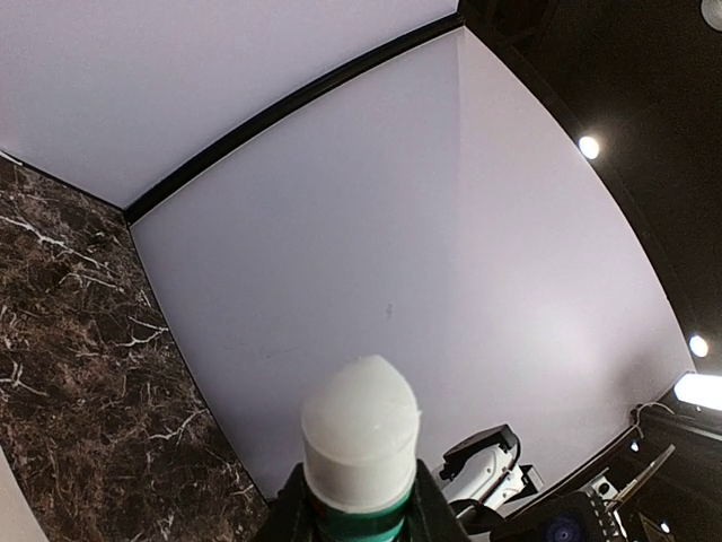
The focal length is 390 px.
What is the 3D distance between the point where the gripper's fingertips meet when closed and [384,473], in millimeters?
36

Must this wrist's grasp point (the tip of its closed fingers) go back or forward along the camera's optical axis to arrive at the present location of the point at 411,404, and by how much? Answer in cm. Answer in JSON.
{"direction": "back", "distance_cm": 2.6}

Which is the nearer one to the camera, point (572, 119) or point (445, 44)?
point (445, 44)

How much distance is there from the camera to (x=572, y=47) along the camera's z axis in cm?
194.8

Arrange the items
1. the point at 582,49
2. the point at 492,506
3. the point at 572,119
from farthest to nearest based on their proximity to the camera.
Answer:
the point at 572,119, the point at 582,49, the point at 492,506

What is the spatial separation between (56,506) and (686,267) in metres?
2.85

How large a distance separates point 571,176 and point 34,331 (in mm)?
980

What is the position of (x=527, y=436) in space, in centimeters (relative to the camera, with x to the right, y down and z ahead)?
(34.4, 32.1, 66.0)

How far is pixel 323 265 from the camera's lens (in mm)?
764

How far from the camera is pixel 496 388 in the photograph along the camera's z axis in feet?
2.24

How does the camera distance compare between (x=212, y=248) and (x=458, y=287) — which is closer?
(x=458, y=287)

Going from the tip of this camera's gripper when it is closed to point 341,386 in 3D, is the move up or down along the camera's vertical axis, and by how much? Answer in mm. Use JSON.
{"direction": "up", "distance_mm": 34}

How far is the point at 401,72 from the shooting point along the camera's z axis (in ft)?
2.67

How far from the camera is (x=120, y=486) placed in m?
0.36

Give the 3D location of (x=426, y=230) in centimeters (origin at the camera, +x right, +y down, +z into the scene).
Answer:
(14.8, -8.2, 74.8)

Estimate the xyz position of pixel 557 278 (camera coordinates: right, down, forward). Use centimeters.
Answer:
(41.2, 1.2, 69.9)

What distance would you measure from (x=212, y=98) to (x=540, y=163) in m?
0.69

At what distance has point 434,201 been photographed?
2.480 feet

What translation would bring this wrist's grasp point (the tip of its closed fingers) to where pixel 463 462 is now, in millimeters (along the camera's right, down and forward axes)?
(131, 174, 322)

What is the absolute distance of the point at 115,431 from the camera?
0.41 meters

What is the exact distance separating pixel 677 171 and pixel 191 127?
2422 millimetres

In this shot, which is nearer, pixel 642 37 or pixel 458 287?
pixel 458 287

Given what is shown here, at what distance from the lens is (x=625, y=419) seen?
632mm

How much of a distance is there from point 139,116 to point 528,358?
2.858ft

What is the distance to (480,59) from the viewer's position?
0.80 metres

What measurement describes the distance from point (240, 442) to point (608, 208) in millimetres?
924

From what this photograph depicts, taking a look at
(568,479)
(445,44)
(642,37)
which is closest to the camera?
(568,479)
